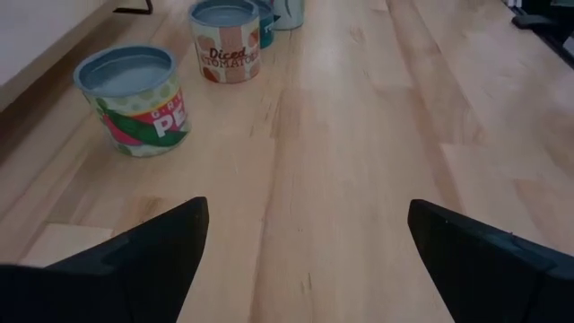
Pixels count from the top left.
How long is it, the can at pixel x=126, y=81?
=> roughly 8.3 cm
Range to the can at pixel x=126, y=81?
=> roughly 20.5 cm
